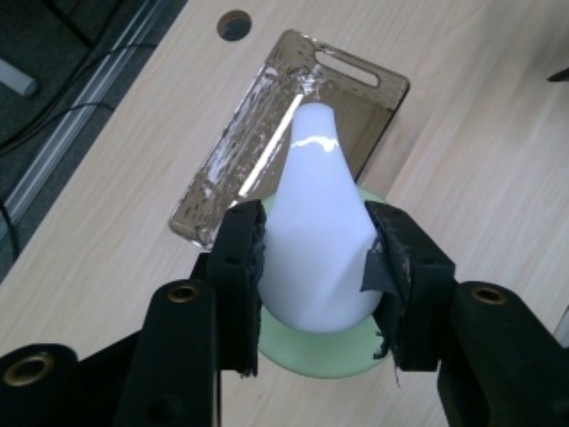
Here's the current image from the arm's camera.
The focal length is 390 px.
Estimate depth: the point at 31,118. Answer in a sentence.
The camera sees the point at 31,118 at a depth of 50.1 inches.
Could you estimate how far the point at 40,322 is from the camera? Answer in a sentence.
The range from the camera to the point at 40,322 is 19.4 inches.
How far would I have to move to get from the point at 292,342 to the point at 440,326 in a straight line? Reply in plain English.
Straight-line distance, the point at 292,342 to the point at 440,326: 3.1 inches.
